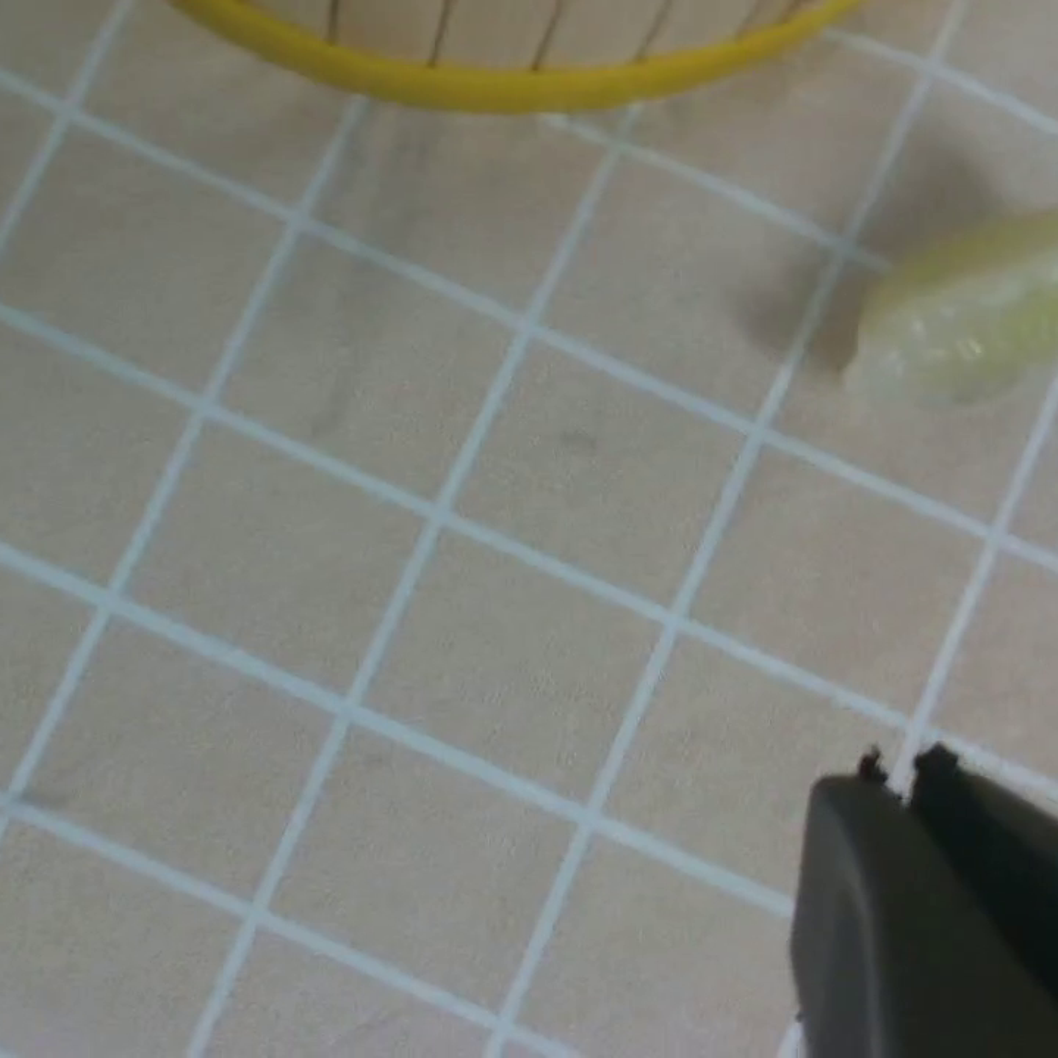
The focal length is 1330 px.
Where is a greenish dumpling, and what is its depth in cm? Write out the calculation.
Location: (1002, 310)
Edges: (992, 222), (1051, 369)
Size in the image = sqrt((1051 - 992)^2 + (369 - 222)^2) = 158 px
Actual size ≈ 3.1 cm
Distance from the camera = focal length * actual size / size in the image = 1330 * 3.1 / 158 = 26.1 cm
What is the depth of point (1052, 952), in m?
0.085
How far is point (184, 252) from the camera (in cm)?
25.9
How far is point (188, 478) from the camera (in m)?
0.253
